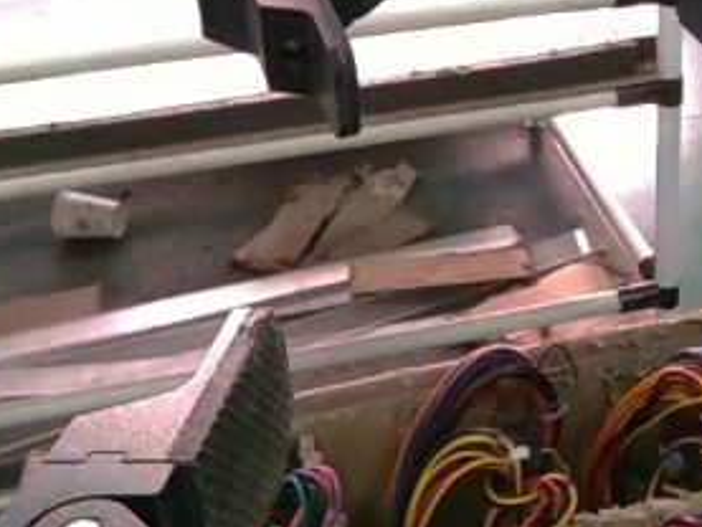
the spot at (480, 487) or the spot at (44, 363) in front: The spot at (480, 487).
the spot at (442, 211) distance from viewpoint: 1.6 metres.
the spot at (548, 292) distance from viewpoint: 1.4 metres.
the spot at (171, 224) depth from viewpoint: 1.7 metres.
camera range to the spot at (272, 239): 1.6 metres.
the spot at (69, 264) z distance from camera: 1.6 metres.
